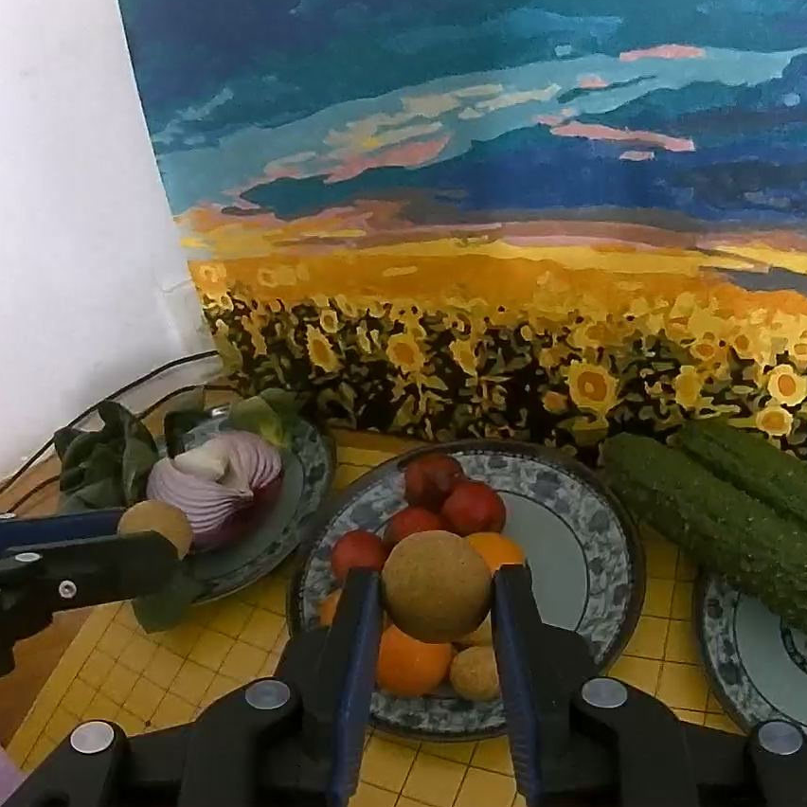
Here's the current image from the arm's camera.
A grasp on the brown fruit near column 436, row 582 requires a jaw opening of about 0.8 inches.
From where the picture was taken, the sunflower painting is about 8.9 inches away.
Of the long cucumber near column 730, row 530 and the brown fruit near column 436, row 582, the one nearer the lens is the brown fruit.
